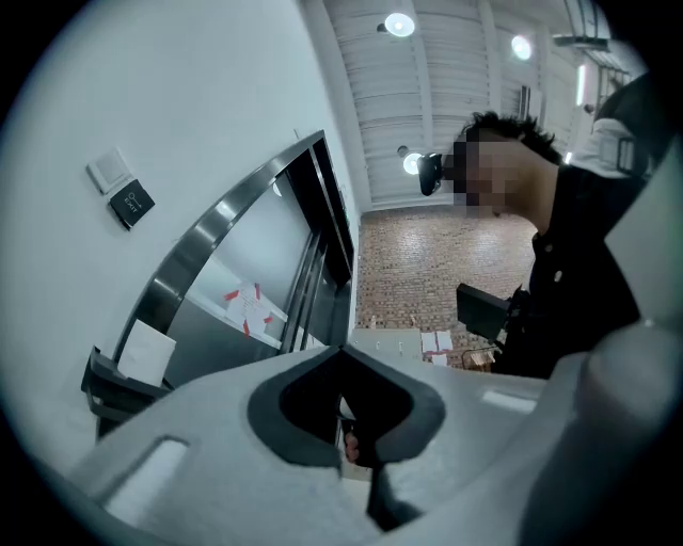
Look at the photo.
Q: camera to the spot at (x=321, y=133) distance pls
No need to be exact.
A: 154 cm.
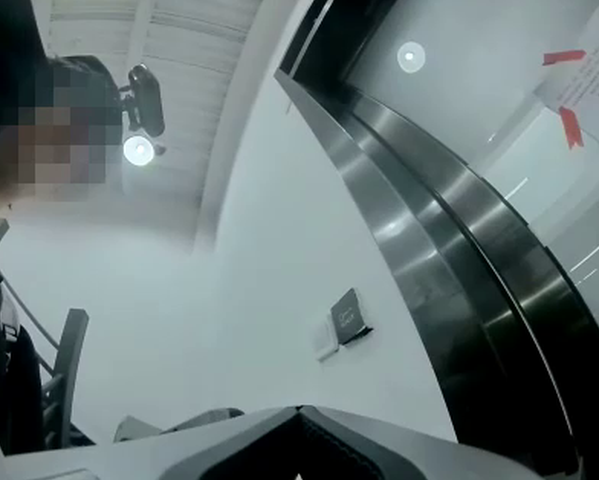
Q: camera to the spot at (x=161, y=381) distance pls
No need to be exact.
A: 255 cm.
